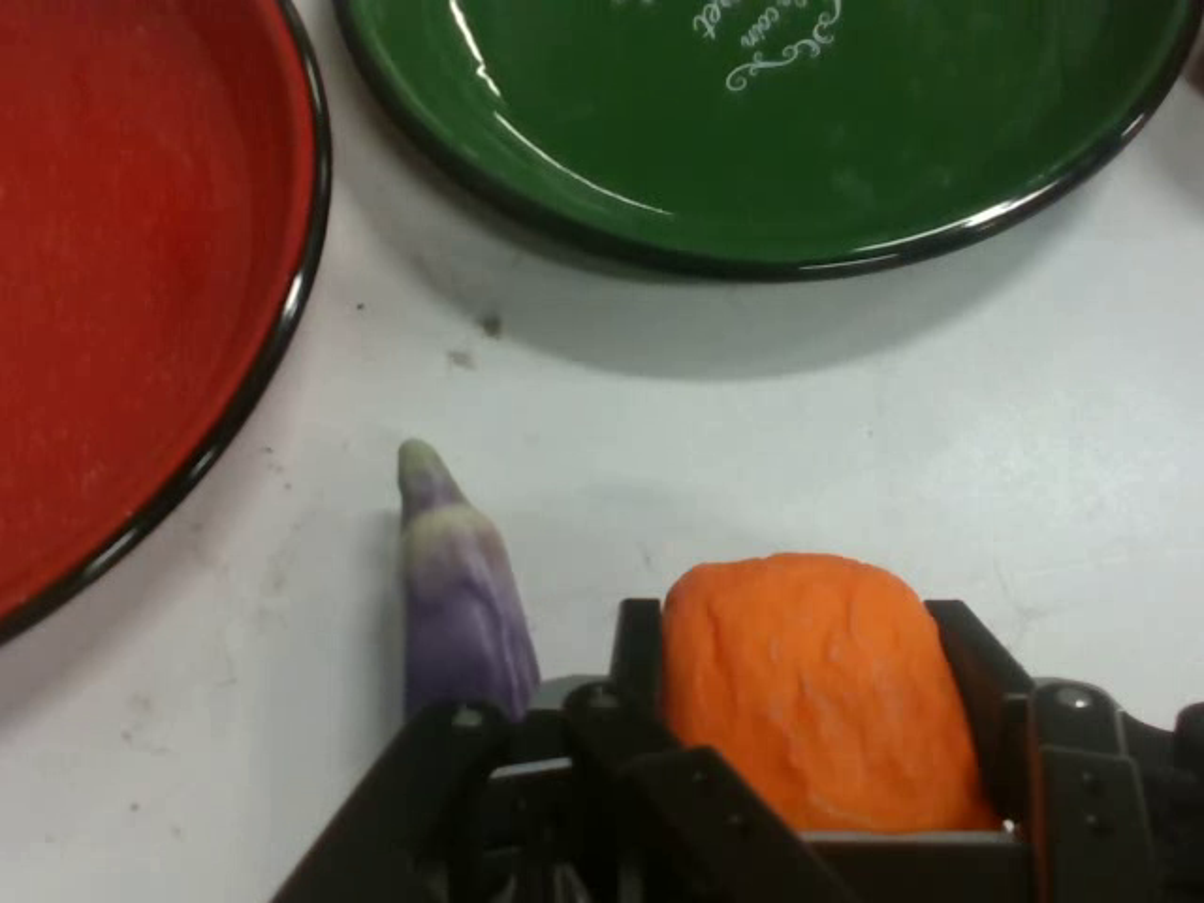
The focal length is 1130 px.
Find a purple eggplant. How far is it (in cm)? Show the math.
Location: (458, 595)
Opposite edges: (402, 580), (514, 578)
Span in the image = sqrt((514 - 402)^2 + (580 - 578)^2) = 112 px
Physical span: about 2.2 cm
Distance = focal length * physical span / span in the image = 1130 * 2.2 / 112 = 22.2 cm
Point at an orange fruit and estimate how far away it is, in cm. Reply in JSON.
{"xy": [815, 687], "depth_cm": 15.0}
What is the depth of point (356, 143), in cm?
30.0
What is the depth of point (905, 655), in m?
0.156
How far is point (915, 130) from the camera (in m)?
0.293
